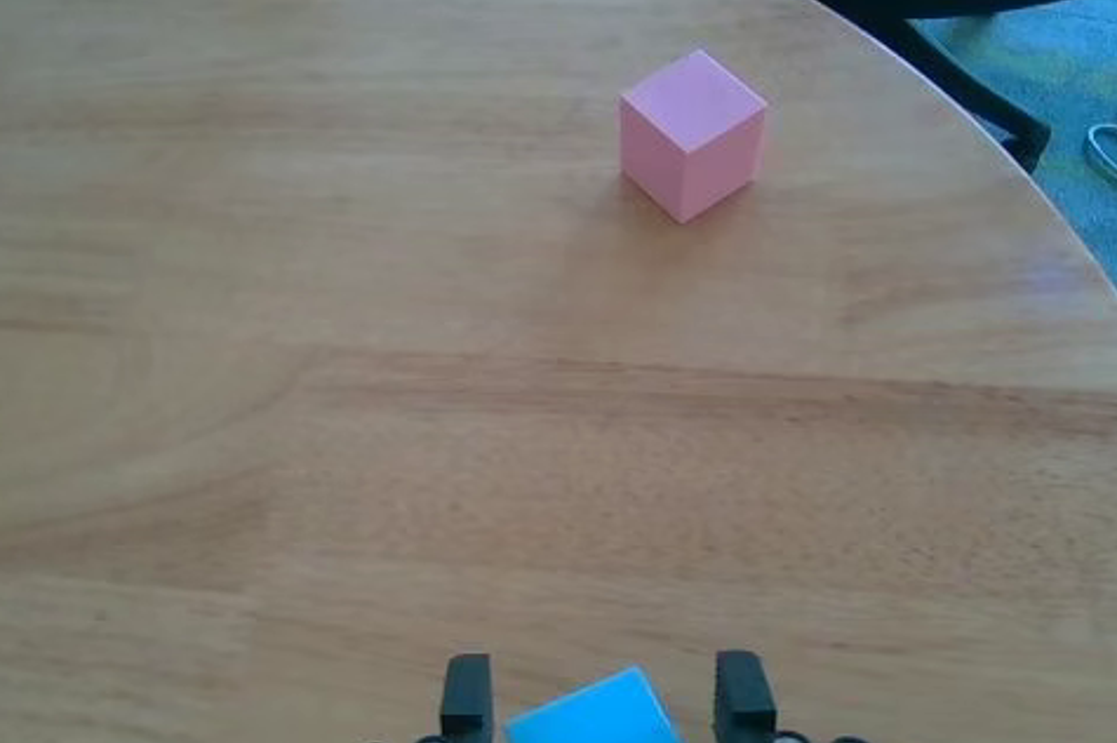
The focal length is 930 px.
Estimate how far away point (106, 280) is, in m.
0.286
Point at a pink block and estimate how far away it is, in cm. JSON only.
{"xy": [690, 121], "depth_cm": 25.7}
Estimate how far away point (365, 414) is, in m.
0.256
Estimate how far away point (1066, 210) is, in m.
1.210
